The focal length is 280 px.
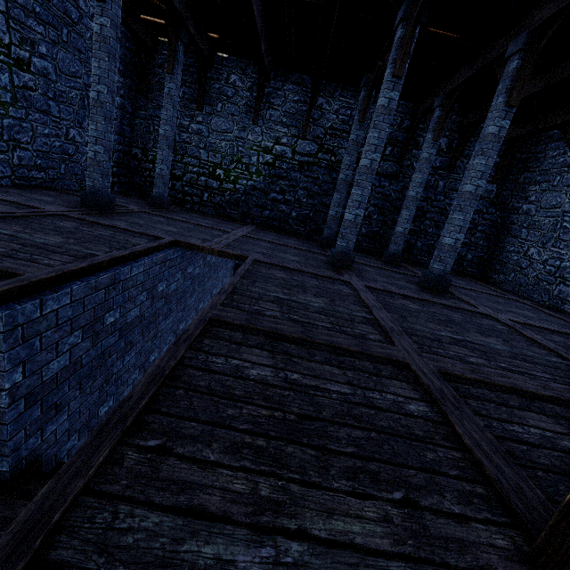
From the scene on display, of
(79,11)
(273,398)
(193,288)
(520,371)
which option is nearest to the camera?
(273,398)

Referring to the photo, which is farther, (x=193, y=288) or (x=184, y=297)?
(x=193, y=288)

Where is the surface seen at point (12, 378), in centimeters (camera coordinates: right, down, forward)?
(-241, 82, 252)

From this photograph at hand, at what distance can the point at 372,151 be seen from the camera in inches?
248

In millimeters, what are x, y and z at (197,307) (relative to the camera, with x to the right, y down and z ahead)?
(-2539, 657, 8250)

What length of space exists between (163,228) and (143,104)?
8.08 m

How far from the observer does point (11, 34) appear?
660cm

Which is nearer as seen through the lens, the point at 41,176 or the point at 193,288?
the point at 193,288

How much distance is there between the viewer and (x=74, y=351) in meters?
3.27

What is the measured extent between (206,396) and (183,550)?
79 cm

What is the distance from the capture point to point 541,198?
10.5 m

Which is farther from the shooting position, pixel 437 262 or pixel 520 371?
pixel 437 262

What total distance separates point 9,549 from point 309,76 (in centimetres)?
1356

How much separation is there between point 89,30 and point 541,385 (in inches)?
535

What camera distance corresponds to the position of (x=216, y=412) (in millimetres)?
1629

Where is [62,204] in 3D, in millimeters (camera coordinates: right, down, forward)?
(-5086, -1845, 6523)

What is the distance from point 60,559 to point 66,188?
11168 millimetres

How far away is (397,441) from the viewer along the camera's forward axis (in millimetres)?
1746

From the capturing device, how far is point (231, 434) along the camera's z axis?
1.51 meters

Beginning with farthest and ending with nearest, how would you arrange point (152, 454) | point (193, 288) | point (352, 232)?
point (193, 288), point (352, 232), point (152, 454)

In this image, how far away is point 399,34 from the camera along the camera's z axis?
572 centimetres

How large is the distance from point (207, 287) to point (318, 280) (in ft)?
15.8

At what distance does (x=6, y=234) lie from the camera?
147 inches
